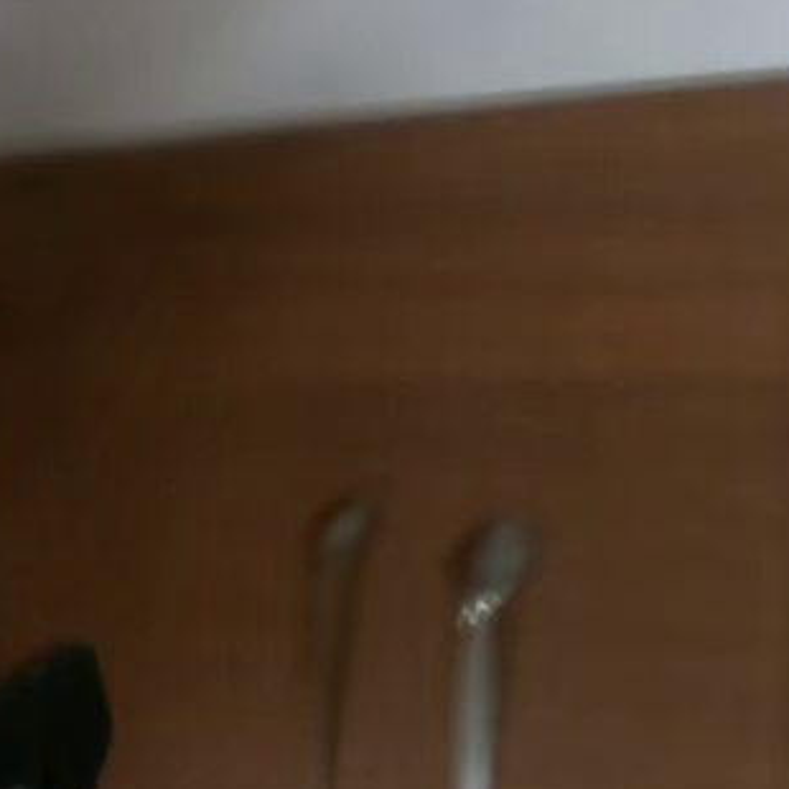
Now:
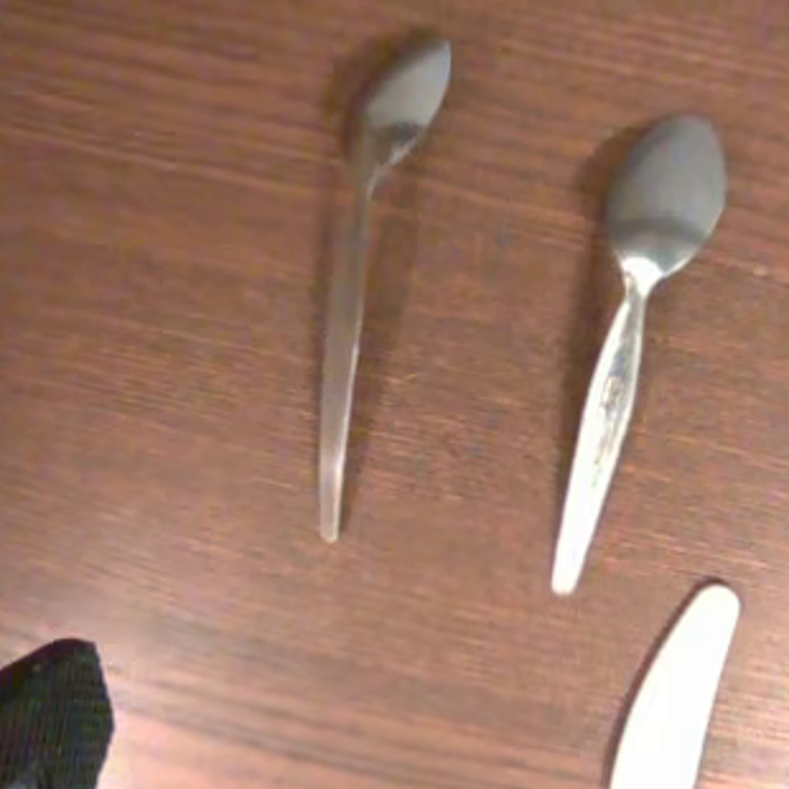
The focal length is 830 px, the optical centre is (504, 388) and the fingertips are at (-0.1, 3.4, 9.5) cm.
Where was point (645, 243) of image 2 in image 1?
[484, 593]
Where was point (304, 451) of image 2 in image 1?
[299, 753]
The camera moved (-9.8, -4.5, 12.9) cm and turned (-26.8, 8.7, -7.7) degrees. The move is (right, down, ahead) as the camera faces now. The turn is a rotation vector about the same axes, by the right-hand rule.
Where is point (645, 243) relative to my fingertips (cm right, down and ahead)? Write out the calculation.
Same point in image 1: (484, 593)
Lens distortion: small
Corrected for the turn = (484, 593) rotated by (26.8, -8.7, 7.7) degrees = (354, 185)
Disparity in x = 354 − 645 = -291 px
Pixels from centre = 354 − 504 = -150 px
Depth = (focal length × move right − pixels from centre × move ahead) / disparity = (830 × (-9.8) − (-150) × 12.9) / (-291) = (-8134 − (-1935)) / (-291) = -6199 / (-291) = 21.3 cm
Right of the camera = (x − centre x) × depth / focal length = (645 − 504) × 21.3 / 830 = 3.6 cm
Down from the camera = (y − centre y) × depth / focal length = (243 − 388) × 21.3 / 830 = -3.7 cm
Offset = (right, down, depth) − fingertips = (3.6, -3.7, 21.3) − (-0.1, 3.4, 9.5) = (3.7, -7.1, 11.8) cm
If I closed now, would that point be between the fingertips? no
